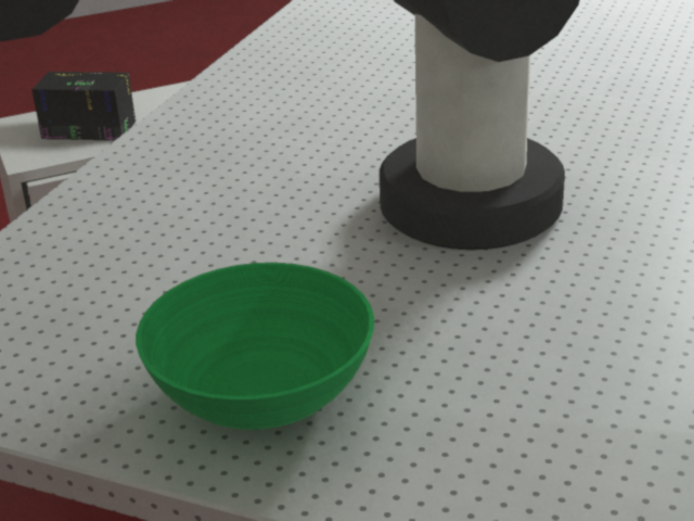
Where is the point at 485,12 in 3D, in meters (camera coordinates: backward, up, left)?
(-0.780, 0.165, -0.092)

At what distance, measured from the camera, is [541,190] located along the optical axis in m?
0.873

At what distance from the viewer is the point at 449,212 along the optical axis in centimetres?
85.6

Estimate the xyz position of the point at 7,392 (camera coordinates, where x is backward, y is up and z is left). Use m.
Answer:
(-0.747, -0.084, 0.218)

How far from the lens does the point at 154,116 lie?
1103 mm

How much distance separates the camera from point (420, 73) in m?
0.857

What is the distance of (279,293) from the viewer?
0.770m

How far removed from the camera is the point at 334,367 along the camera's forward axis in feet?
2.411

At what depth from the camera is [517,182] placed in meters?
0.885

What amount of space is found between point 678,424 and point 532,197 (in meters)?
0.232

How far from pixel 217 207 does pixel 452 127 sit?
0.211 meters

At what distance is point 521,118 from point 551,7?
0.095 m

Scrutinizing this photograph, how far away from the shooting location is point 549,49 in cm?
120.3

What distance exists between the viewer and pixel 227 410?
2.151 feet

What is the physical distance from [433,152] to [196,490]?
33.5cm

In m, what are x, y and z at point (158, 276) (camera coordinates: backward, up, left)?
(-0.859, -0.012, 0.138)

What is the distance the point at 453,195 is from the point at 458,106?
6.9 centimetres

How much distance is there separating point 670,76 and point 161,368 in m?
0.643
